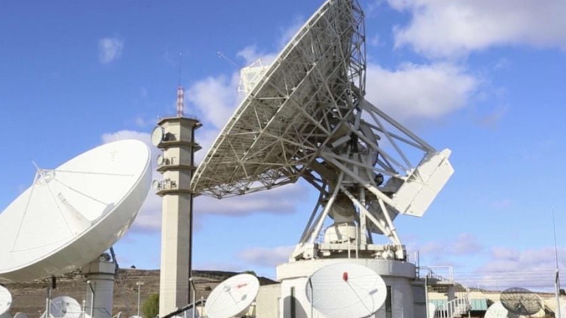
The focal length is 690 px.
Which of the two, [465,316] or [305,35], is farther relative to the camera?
[465,316]

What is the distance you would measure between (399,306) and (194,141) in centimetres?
4385

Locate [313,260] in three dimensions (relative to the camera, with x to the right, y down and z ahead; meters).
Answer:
(1.47, 4.99, 33.68)

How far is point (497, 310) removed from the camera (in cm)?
5247

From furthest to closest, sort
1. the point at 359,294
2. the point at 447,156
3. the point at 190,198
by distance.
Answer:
the point at 190,198, the point at 447,156, the point at 359,294

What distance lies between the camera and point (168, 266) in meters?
69.3

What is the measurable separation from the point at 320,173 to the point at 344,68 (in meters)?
6.41

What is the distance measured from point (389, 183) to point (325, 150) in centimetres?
371

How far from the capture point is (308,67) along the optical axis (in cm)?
3071

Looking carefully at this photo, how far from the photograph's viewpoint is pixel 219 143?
33.2m

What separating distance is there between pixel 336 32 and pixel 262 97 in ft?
15.4

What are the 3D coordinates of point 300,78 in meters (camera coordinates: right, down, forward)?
(0.79, -3.63, 31.11)

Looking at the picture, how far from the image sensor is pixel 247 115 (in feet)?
103

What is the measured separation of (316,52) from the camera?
30.9 m

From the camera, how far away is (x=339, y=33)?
32.2 m

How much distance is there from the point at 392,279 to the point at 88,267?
17.2 metres

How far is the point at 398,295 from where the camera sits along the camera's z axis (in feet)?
110

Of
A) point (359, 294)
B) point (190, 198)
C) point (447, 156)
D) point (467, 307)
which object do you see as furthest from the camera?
point (190, 198)

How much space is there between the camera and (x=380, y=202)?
34418mm

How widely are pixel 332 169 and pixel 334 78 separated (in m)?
5.55

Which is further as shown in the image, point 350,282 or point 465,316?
point 465,316

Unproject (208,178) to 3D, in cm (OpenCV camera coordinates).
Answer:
(-399, 102, 3667)
